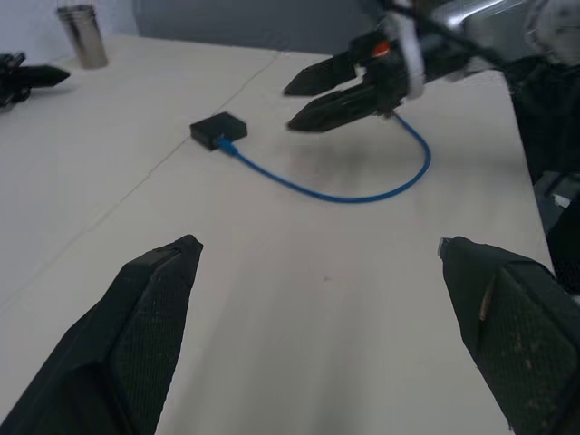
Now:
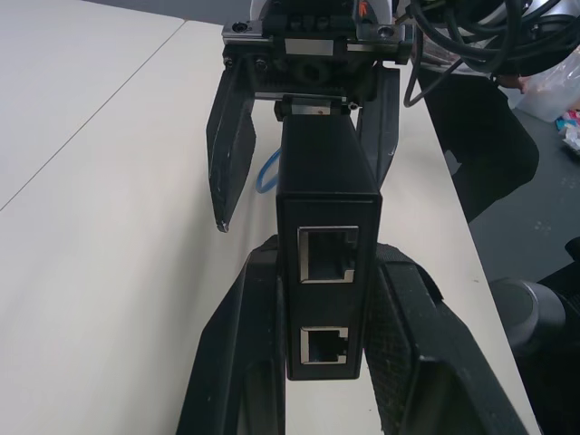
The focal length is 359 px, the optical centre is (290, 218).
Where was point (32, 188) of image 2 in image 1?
[145, 190]
